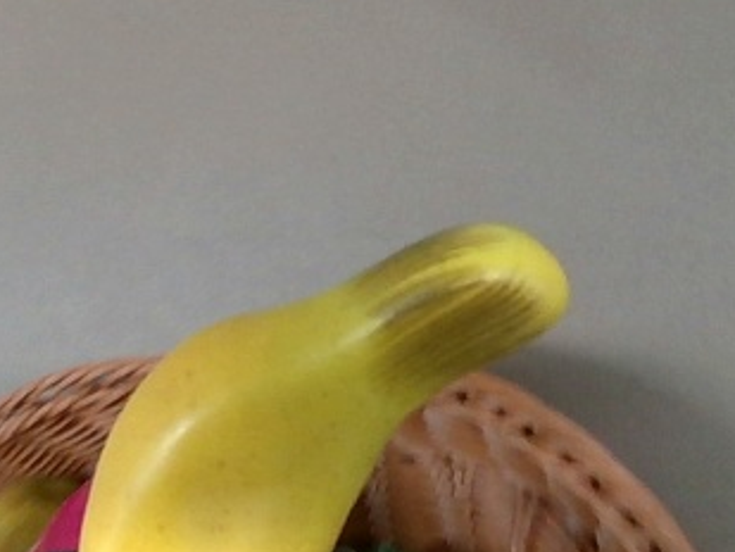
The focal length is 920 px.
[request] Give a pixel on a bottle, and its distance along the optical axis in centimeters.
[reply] No bottle in view, so I can't say.
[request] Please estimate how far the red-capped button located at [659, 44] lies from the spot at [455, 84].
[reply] I can't find the red-capped button in this picture.
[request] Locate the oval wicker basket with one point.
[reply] [610, 546]
